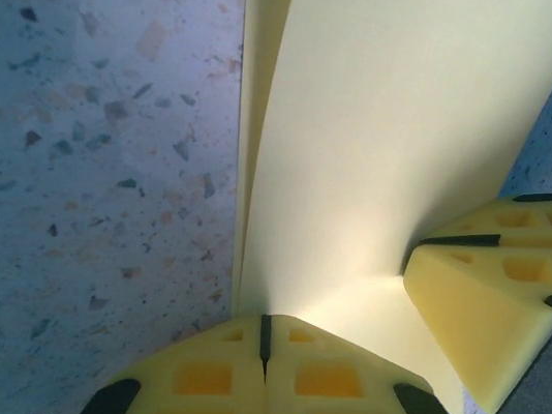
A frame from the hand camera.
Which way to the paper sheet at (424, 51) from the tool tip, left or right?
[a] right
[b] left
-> a
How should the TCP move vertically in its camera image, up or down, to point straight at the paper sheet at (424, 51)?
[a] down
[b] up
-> b
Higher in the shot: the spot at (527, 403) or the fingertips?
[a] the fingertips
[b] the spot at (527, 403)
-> a
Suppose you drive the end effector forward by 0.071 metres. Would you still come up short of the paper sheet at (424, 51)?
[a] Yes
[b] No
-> b
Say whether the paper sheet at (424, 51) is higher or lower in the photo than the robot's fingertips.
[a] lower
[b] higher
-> b
